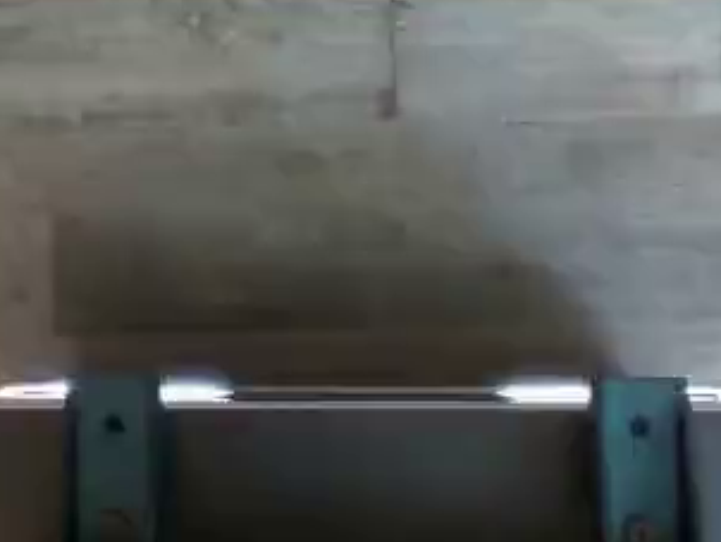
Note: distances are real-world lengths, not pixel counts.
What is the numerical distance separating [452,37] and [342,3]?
8.1 centimetres

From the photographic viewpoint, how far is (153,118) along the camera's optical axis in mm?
1006

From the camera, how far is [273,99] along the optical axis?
1008 millimetres

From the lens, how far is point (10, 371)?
1.013 m

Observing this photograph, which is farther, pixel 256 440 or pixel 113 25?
pixel 113 25

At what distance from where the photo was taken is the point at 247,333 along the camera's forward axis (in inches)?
40.03

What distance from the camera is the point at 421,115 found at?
1.011 metres

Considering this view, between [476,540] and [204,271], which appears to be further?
[204,271]

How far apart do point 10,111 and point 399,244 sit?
0.292 metres

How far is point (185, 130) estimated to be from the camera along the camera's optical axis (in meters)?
1.007

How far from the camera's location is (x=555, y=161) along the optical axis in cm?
101.6

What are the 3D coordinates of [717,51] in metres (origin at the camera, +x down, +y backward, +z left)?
(-0.153, -1.014, -0.248)

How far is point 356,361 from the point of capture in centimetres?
102.1

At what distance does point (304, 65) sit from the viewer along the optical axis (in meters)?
1.007

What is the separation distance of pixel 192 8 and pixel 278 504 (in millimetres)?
444

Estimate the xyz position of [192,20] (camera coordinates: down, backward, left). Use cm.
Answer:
(-17.7, -100.3, 11.9)

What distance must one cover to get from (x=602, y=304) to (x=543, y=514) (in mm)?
360

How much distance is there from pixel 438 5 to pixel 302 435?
0.427m

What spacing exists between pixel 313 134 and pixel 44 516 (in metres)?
0.413

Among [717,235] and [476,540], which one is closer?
[476,540]

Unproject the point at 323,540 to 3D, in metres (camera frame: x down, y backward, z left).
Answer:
(0.126, -0.681, 0.018)
